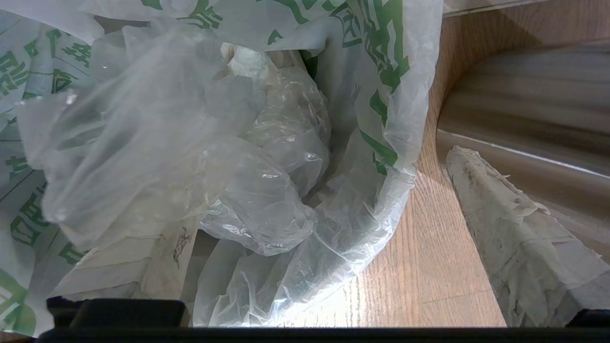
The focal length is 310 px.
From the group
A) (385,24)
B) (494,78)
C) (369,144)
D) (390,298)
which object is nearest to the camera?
(385,24)

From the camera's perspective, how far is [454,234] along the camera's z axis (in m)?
0.49

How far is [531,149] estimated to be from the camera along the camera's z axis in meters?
0.30

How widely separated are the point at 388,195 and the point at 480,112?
30.8 cm

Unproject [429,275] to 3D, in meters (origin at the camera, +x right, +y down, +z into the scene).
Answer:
(0.202, 0.169, 0.500)

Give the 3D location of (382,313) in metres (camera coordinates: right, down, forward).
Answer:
(0.127, 0.237, 0.511)

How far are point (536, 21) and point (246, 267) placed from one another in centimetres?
49.7

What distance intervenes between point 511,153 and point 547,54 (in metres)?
0.11

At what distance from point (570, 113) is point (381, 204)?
0.26 m

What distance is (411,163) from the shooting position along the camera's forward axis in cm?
12.2

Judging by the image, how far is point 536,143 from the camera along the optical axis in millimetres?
298

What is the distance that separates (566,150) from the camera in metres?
0.27

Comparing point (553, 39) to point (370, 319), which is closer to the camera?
point (553, 39)

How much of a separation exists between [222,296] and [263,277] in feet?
0.07

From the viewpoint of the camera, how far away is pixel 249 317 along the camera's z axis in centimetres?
13.7

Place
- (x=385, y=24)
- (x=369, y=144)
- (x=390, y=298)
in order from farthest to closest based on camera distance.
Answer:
1. (x=390, y=298)
2. (x=369, y=144)
3. (x=385, y=24)

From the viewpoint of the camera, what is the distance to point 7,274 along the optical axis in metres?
0.12

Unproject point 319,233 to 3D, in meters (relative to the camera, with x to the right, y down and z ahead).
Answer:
(0.006, 0.028, 0.142)

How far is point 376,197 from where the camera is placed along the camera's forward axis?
12.8 cm

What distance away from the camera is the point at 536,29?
41.2cm

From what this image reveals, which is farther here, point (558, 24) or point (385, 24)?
point (558, 24)

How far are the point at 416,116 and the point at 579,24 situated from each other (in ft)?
1.58
